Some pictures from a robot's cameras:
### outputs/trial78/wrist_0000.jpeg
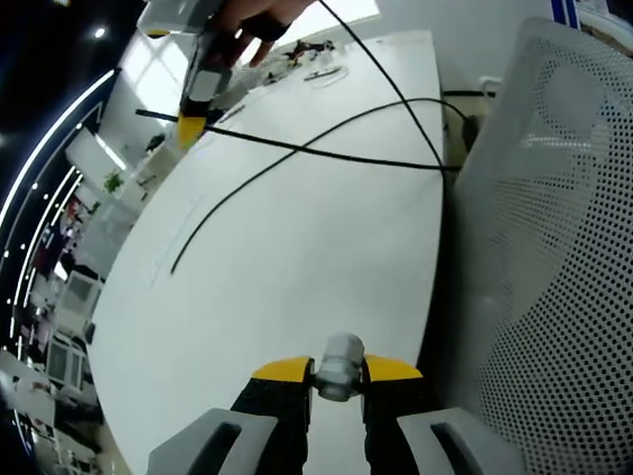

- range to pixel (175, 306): 368 mm
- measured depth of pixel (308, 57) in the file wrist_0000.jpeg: 1163 mm
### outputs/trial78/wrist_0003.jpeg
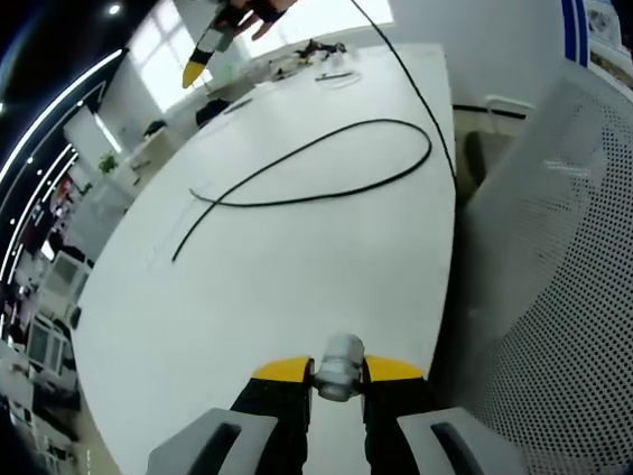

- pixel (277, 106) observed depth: 793 mm
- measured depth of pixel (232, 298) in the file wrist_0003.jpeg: 310 mm
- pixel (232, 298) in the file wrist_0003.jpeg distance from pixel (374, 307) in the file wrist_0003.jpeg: 194 mm
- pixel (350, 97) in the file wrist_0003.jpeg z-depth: 623 mm
